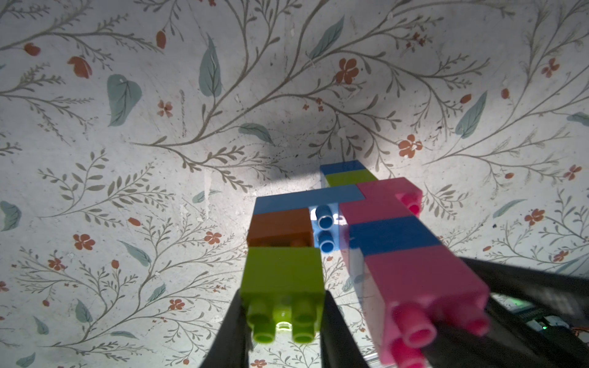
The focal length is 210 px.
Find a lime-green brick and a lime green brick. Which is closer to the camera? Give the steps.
Lime-green brick: pixel (283, 290), depth ~ 7.5 cm
Lime green brick: pixel (354, 177), depth ~ 14.0 cm
Depths: 7.5 < 14.0
Answer: lime-green brick
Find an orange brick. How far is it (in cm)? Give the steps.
Location: (277, 229)
Edge pixels: (249, 227), (311, 227)
Size in the image = 311 - 249 = 62 px
Actual size ~ 3.1 cm
Depth = focal length * actual size / size in the image = 210 * 3.1 / 62 = 10.5 cm
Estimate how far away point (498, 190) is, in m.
0.190
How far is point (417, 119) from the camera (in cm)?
15.8
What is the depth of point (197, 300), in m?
0.209
